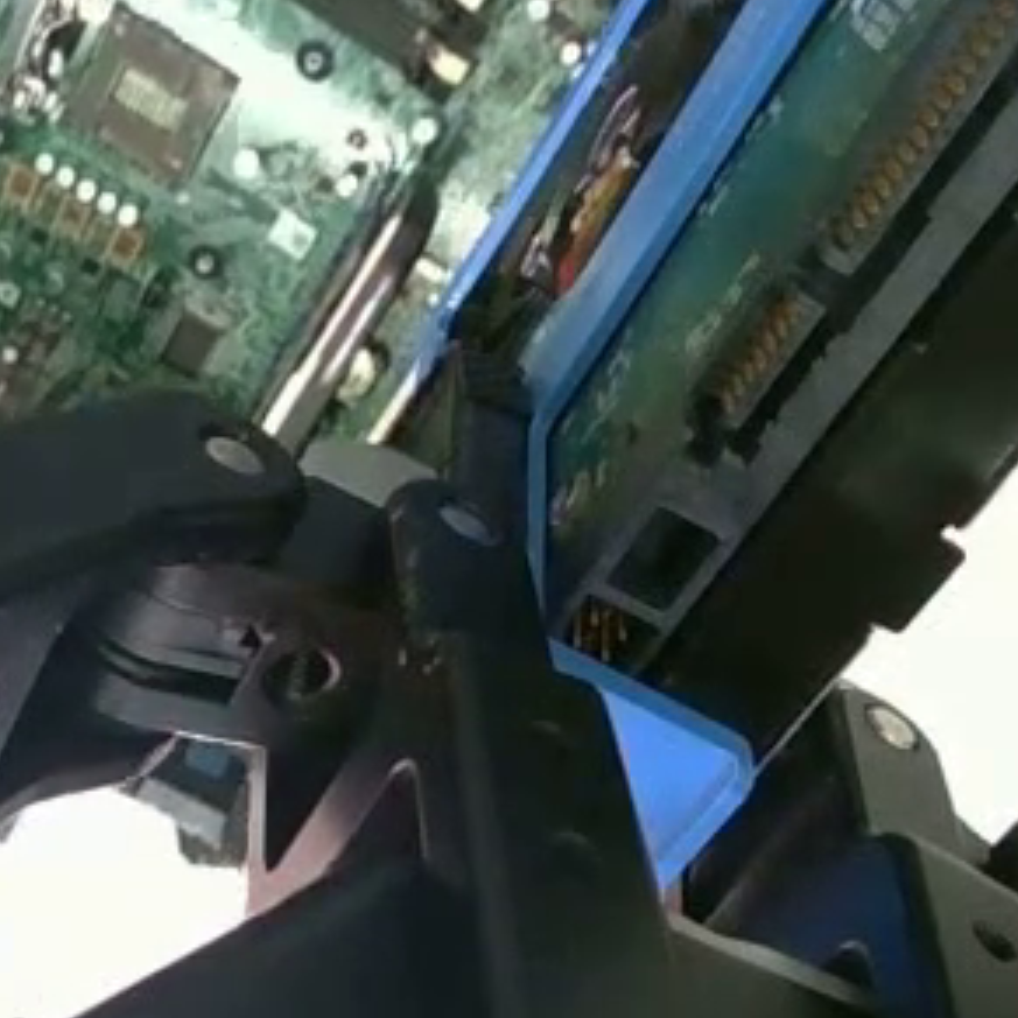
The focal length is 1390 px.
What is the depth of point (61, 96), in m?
0.424
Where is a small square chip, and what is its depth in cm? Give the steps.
Position in the image: (148, 99)
Opposite edges: (93, 60), (210, 135)
Size in the image = √((210 − 93)² + (135 − 60)²) = 139 px
Actual size ≈ 4.0 cm
Depth = focal length × actual size / size in the image = 1390 × 4.0 / 139 = 40.0 cm
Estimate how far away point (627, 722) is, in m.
0.117
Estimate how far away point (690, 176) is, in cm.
13.7
